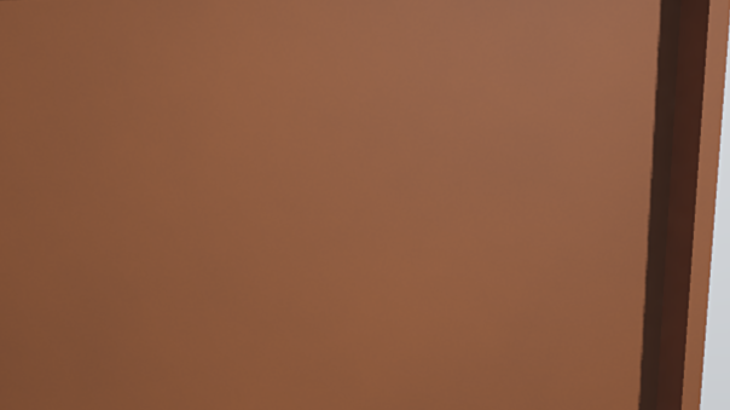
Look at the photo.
- the tray @ column 348, row 205 depth value: 0.17 m
- pixel column 185, row 392 camera range: 0.18 m
- camera range to pixel column 276, row 391: 0.18 m
- estimated depth of pixel column 351, row 117: 0.16 m
